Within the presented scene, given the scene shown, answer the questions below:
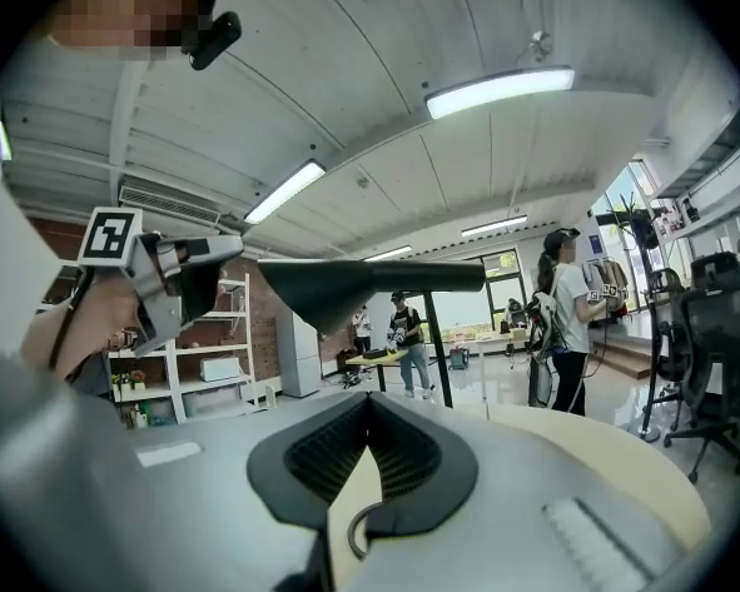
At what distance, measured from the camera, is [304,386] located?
2577mm

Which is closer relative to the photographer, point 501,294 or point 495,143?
point 495,143

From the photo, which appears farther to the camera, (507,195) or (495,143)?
(507,195)

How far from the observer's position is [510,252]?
3.696 meters

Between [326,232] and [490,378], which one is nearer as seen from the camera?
[490,378]

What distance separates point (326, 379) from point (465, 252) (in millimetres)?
4064

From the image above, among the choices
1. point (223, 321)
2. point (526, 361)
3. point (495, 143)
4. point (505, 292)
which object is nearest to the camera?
point (495, 143)

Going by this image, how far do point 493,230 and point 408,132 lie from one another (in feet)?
10.673

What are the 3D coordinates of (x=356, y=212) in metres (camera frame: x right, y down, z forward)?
(-0.197, -1.200, 2.573)

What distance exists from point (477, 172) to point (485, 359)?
10.937 ft

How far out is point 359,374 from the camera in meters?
3.532

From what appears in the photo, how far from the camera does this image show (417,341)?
2.344 metres

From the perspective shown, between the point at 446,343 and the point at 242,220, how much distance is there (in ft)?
14.981

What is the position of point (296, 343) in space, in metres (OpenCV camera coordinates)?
(-1.089, 0.698, 2.627)

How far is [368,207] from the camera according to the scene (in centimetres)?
249.0

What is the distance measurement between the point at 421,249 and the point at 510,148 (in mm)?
2904

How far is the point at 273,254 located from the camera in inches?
111.71

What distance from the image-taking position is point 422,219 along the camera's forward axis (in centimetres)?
288.0

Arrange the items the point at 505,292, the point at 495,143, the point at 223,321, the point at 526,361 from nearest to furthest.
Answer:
1. the point at 495,143
2. the point at 223,321
3. the point at 526,361
4. the point at 505,292

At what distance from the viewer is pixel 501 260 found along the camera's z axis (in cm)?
379.3

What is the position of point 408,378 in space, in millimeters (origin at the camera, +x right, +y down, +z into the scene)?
(520, 1106, 2371)

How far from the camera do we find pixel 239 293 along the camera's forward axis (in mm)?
2390

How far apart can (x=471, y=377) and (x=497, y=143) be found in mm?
3120
